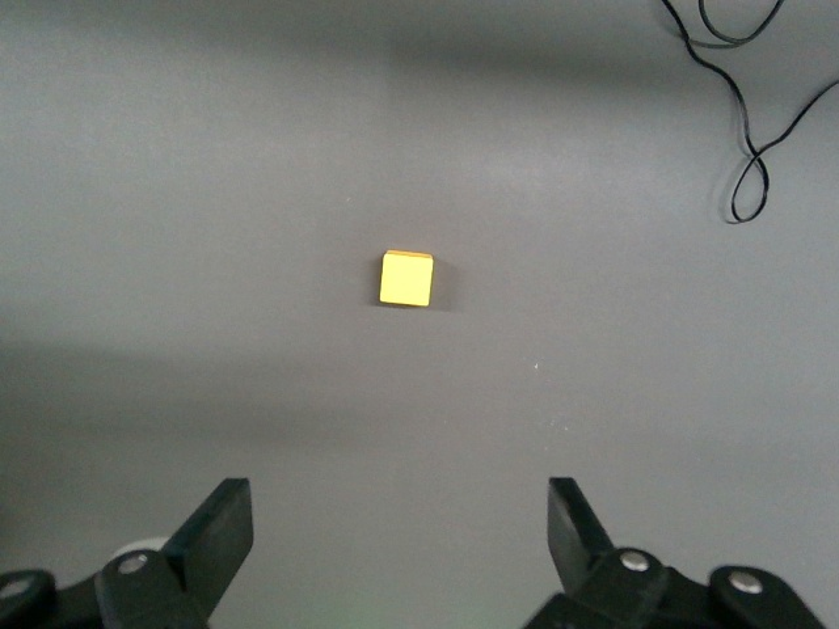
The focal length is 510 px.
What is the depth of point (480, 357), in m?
0.588
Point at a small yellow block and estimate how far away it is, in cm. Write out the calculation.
Location: (407, 269)
Edges: (404, 304), (409, 252)
Span in pixels = sqrt((409 - 404)**2 + (304 - 252)**2) = 52 px
Actual span ~ 5.4 cm
Distance = focal length * actual span / span in pixels = 510 * 5.4 / 52 = 53.0 cm
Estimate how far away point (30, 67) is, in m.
0.520
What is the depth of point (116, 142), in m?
0.535
